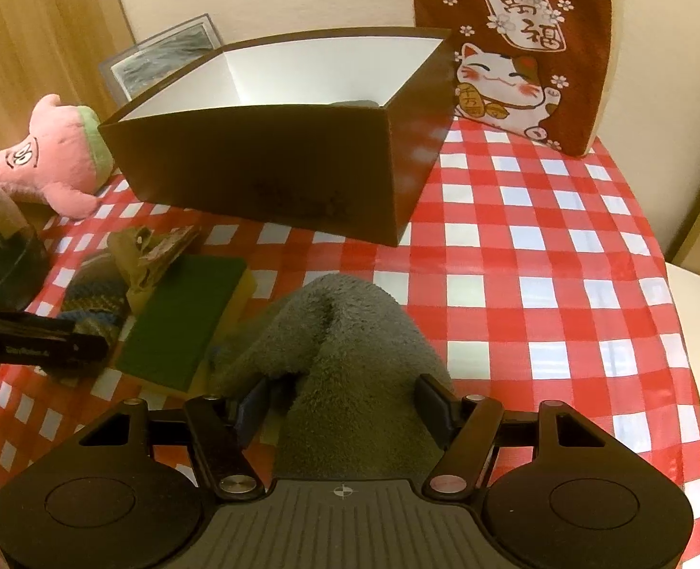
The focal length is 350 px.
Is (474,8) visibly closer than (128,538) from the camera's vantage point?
No

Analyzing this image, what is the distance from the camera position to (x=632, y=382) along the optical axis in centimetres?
17.4

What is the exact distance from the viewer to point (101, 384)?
233 mm

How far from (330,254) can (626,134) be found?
67.9 cm

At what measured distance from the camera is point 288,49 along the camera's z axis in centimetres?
40.2

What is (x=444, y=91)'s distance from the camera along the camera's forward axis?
1.034 feet

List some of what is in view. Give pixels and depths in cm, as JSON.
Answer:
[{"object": "box", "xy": [267, 155], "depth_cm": 24.9}, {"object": "towel", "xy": [343, 327], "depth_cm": 13.4}]

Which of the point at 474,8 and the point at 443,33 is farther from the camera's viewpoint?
the point at 443,33

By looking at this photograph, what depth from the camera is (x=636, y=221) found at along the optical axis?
0.844 feet

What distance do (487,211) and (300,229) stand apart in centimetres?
16.3

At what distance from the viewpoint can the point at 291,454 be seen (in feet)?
0.372

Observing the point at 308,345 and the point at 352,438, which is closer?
the point at 352,438

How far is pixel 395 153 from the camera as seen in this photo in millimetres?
218

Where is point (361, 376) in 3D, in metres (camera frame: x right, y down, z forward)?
(0.004, 0.032, 0.124)

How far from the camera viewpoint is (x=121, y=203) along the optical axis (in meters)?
0.396

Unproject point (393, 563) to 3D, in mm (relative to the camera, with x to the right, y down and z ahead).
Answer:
(6, 38, 38)

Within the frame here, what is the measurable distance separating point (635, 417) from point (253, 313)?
278mm
